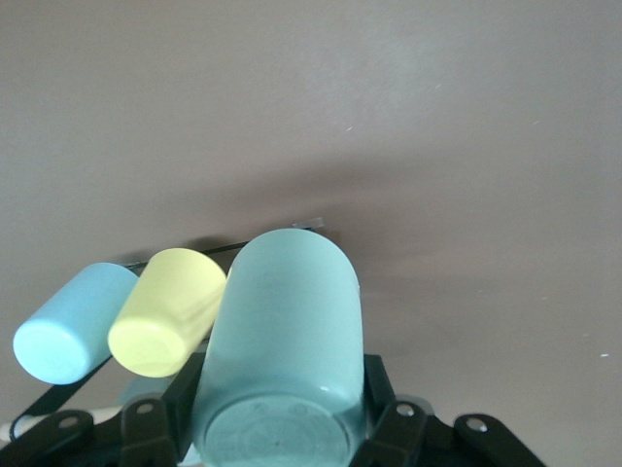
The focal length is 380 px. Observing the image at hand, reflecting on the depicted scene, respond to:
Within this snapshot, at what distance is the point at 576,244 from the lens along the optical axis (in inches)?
14.93

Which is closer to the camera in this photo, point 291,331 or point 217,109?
point 291,331

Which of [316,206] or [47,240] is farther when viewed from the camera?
[47,240]

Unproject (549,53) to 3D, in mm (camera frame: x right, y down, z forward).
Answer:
(210, -161, 332)

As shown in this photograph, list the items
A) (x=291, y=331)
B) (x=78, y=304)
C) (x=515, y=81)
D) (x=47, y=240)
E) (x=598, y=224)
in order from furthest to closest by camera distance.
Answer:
(x=47, y=240) → (x=598, y=224) → (x=515, y=81) → (x=78, y=304) → (x=291, y=331)

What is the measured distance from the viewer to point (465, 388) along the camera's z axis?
43.7cm

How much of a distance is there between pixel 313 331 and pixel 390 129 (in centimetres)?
27.8

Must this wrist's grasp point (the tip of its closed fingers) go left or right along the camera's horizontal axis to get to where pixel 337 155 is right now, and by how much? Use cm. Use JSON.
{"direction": "right", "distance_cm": 3.5}

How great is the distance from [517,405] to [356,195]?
31.7 cm

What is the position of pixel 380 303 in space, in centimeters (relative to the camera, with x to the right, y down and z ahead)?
(7.4, 7.5, 41.3)

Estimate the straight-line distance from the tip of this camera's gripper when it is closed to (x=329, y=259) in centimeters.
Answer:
5.3

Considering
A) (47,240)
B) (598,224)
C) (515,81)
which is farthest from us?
(47,240)

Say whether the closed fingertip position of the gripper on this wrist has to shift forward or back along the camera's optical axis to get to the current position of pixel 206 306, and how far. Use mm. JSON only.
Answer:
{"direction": "forward", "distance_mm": 126}

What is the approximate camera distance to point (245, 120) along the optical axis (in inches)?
14.46

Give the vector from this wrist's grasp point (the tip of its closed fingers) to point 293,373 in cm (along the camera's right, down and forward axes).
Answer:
(0.5, -1.8, -5.1)

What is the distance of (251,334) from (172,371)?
0.583 ft

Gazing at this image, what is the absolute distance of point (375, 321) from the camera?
42.0 centimetres

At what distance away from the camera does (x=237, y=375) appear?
114 millimetres

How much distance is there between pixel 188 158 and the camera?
382mm

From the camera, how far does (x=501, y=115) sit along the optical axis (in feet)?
1.146

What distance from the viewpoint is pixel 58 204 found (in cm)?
40.7

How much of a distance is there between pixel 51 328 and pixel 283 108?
26.4 cm

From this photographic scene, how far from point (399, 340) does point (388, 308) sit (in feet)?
0.137

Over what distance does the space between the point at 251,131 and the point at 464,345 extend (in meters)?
0.327

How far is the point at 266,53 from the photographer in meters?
0.348

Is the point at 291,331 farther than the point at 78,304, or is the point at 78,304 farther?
the point at 78,304

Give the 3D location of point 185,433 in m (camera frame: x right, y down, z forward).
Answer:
(-0.044, 0.068, 0.128)
